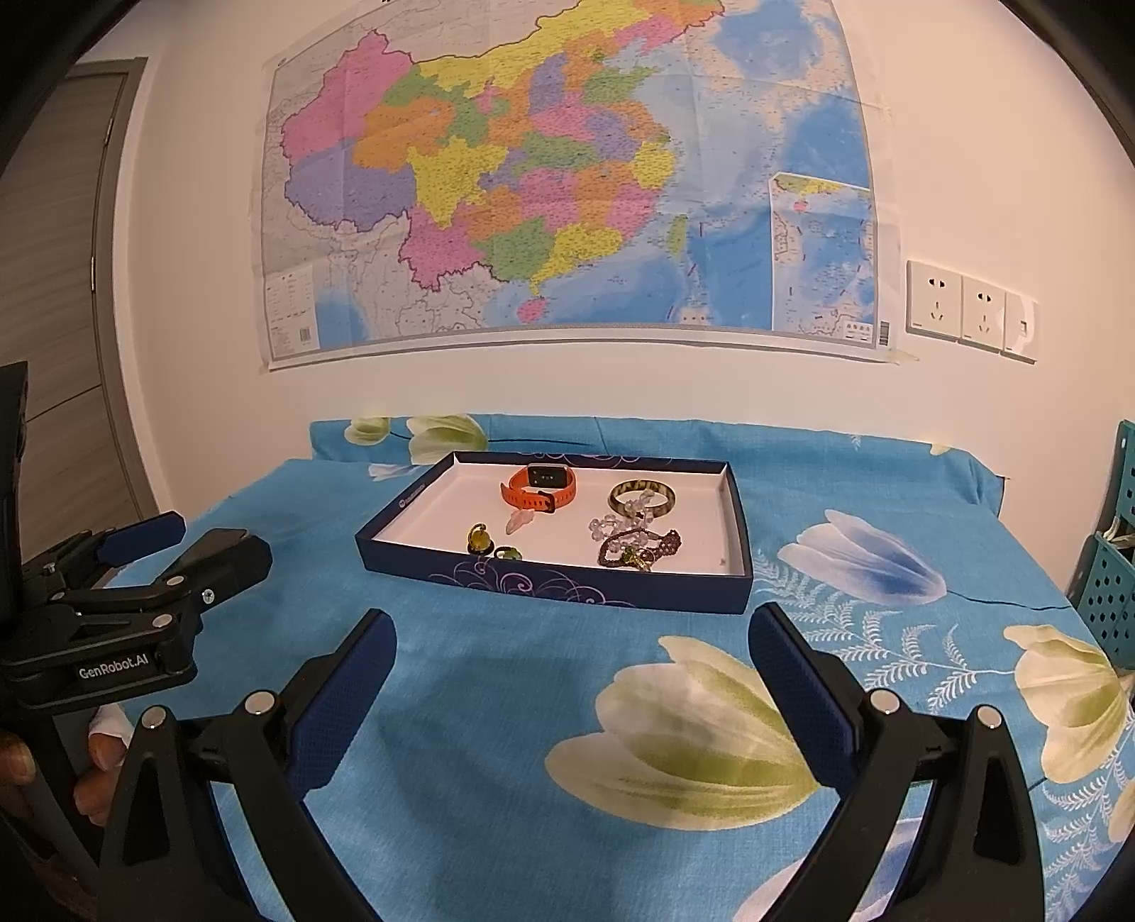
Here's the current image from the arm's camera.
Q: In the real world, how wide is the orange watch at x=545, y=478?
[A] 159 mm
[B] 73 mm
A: B
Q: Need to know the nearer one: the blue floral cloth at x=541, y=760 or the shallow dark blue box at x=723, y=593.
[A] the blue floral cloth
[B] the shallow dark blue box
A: A
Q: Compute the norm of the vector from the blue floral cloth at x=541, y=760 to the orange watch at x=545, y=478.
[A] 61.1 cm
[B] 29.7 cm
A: B
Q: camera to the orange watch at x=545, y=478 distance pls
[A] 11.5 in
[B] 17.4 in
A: B
